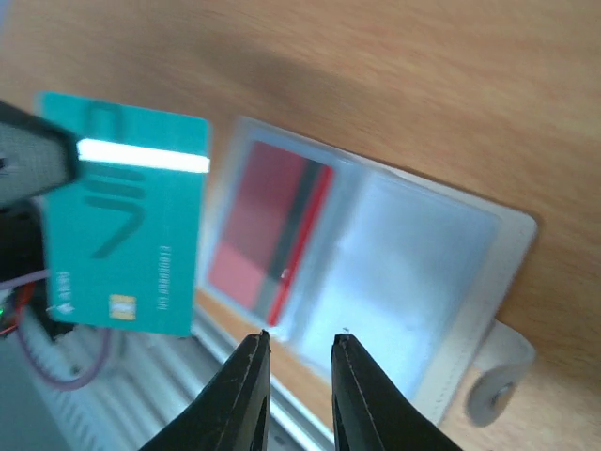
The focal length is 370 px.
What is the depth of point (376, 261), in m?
0.162
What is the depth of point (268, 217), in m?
0.194
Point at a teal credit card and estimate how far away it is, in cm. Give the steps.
Position in the image: (122, 225)
Edges: (45, 206), (199, 223)
Span in pixels = sqrt((199 - 45)^2 + (223 - 206)^2) = 155 px
Actual span: about 5.3 cm
Depth = focal length * actual span / span in pixels = 370 * 5.3 / 155 = 12.7 cm
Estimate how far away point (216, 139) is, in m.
0.228
